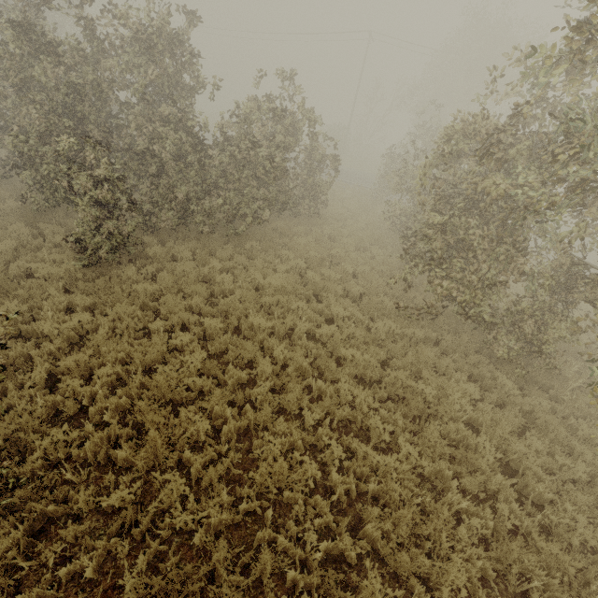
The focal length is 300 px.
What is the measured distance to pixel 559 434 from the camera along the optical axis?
242 inches

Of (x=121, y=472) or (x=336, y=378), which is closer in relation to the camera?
(x=121, y=472)

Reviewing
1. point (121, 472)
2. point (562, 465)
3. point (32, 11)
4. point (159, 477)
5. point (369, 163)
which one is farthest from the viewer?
point (369, 163)

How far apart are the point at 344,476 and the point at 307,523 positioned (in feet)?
2.91

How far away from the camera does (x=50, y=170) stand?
27.7 ft

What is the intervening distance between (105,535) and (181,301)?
484cm

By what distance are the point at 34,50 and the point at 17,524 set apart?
36.1 feet

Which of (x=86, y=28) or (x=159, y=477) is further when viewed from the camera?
(x=86, y=28)

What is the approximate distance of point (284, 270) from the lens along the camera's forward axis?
1016 cm

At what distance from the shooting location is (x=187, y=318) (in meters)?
7.24

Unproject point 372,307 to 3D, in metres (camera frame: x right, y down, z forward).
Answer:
(2.15, 0.26, 8.77)

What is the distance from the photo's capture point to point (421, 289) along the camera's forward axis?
10250 mm

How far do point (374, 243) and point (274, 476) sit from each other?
11.1 metres

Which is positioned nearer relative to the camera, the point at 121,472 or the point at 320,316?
the point at 121,472

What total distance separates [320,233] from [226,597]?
1225 centimetres

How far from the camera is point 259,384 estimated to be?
611 cm

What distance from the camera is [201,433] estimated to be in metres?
4.84

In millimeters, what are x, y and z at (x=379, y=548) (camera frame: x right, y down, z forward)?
(1081, 3344, 4000)

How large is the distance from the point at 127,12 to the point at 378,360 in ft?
36.9

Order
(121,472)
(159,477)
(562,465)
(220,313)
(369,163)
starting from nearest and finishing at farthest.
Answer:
(159,477)
(121,472)
(562,465)
(220,313)
(369,163)

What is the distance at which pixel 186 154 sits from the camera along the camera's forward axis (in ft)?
33.5

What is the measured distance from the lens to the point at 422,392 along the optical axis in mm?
6738

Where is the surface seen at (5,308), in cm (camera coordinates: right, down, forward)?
(-611, 20, 622)
